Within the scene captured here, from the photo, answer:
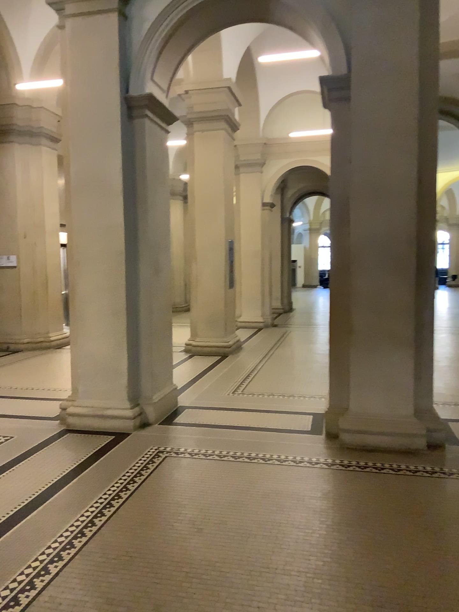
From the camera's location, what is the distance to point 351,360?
14.8ft

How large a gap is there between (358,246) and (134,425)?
8.76 ft

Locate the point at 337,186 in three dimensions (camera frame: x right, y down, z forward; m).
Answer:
(0.94, -0.98, 4.40)

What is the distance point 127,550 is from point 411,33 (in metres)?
4.30

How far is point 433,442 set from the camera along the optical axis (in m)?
4.27

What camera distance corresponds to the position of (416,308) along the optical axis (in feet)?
14.4

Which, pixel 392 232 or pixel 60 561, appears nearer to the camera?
pixel 60 561

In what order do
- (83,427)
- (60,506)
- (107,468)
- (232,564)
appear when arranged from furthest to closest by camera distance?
1. (83,427)
2. (107,468)
3. (60,506)
4. (232,564)

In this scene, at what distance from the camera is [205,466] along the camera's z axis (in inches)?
154

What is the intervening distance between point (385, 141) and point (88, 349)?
10.9 feet

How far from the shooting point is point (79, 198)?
4.90 meters

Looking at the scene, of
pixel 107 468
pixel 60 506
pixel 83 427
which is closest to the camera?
pixel 60 506

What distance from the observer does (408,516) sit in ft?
10.3

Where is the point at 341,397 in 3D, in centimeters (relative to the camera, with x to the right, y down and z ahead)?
(102, 88, 457)

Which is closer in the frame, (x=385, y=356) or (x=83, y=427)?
(x=385, y=356)

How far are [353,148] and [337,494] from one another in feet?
9.08

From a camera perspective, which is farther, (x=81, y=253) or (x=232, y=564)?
(x=81, y=253)

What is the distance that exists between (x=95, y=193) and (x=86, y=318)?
1202 mm

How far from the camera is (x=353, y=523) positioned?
305 centimetres

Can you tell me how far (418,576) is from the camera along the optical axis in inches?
99.9

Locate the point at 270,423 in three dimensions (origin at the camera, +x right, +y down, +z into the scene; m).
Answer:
(0.40, 1.19, 4.87)

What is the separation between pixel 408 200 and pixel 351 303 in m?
0.99

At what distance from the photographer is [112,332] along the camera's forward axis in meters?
4.95
